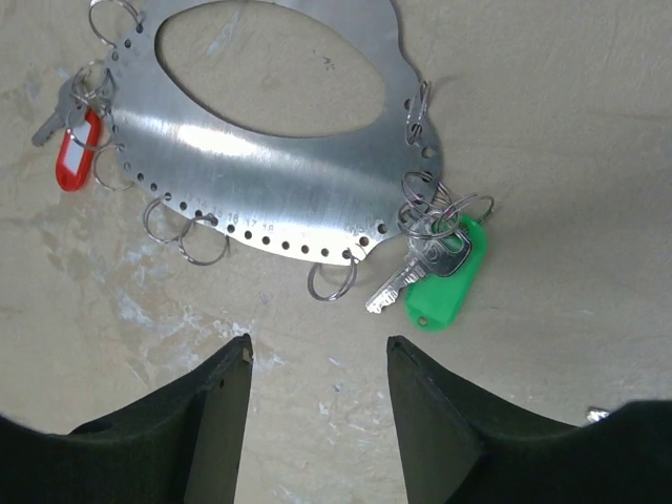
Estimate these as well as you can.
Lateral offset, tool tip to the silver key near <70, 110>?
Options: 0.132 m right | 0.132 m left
0.132 m left
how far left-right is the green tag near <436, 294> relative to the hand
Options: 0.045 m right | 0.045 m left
0.045 m right
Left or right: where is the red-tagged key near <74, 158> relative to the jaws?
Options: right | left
left
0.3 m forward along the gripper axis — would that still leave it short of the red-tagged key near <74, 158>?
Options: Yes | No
No
